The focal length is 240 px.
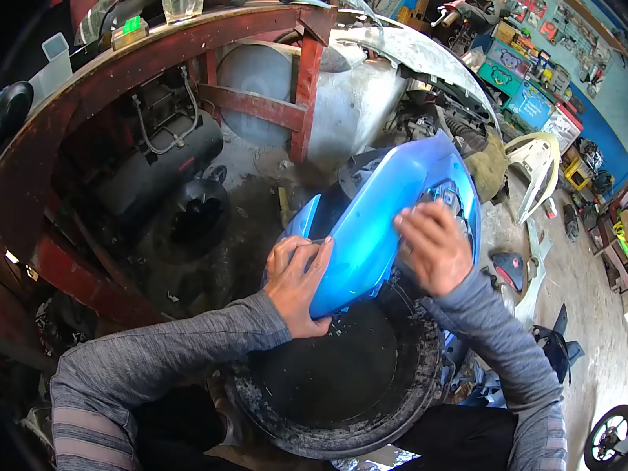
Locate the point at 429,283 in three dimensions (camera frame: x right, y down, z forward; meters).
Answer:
(0.138, 0.057, 0.262)

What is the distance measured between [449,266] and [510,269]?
896 mm

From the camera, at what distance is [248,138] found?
3.283 feet

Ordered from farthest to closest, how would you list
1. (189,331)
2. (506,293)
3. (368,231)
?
(506,293)
(368,231)
(189,331)

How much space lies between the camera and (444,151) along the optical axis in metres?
0.36

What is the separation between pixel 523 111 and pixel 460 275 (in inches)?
91.40

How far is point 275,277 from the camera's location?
0.30 meters

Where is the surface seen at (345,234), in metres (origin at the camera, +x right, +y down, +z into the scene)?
(0.041, -0.002, 0.318)

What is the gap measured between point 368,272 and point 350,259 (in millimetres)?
30

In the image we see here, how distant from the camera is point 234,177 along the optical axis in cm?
92.4

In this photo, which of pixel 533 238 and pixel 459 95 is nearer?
pixel 459 95

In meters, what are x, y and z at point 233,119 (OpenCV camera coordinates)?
(-0.366, -0.516, 0.947)

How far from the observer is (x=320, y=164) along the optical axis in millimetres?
905

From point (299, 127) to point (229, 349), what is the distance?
2.324 ft

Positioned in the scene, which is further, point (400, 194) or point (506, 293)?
point (506, 293)

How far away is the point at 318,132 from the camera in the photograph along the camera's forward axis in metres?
0.85

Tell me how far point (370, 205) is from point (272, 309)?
0.18 metres

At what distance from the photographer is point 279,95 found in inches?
30.49

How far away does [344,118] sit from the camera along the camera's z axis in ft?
2.40

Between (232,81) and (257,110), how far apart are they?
0.741 ft

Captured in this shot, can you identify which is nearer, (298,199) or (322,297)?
(322,297)

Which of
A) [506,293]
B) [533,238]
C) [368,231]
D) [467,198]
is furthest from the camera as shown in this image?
[533,238]

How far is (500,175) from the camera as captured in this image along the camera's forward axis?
18.53 inches
